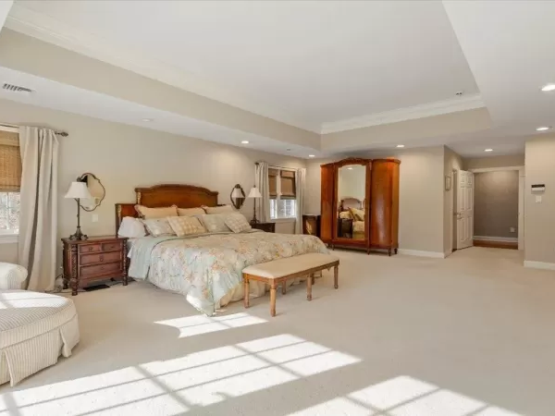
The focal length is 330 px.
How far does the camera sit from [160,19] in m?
2.97

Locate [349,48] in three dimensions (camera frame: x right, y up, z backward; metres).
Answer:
(0.75, 1.69, -3.55)

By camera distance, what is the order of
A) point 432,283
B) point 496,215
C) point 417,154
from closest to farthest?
point 432,283, point 417,154, point 496,215

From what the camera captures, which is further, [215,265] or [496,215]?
[496,215]

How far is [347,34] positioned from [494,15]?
52.8 inches

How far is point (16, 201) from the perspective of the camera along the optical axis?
4023 millimetres

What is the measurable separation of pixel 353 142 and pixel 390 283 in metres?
3.05

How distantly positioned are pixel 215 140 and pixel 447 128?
4022 millimetres

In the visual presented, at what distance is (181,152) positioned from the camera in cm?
583

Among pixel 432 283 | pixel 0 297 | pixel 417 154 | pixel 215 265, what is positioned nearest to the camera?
pixel 0 297

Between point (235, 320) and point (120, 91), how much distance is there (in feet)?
9.27

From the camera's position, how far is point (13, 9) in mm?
2795

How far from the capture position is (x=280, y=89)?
4812 millimetres

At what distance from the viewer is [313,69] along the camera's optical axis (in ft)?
13.5

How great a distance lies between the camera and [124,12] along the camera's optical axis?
9.37ft

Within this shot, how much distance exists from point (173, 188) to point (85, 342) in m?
3.29

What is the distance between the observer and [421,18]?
2.94m

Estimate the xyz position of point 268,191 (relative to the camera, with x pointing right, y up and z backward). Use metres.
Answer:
(-0.21, 0.37, -7.66)

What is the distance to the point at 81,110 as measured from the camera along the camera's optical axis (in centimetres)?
425

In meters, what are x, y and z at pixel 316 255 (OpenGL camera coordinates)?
(0.52, -0.64, -4.48)

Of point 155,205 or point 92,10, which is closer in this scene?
point 92,10

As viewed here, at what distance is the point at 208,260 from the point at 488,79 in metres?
3.40

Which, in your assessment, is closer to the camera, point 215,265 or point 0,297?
point 0,297
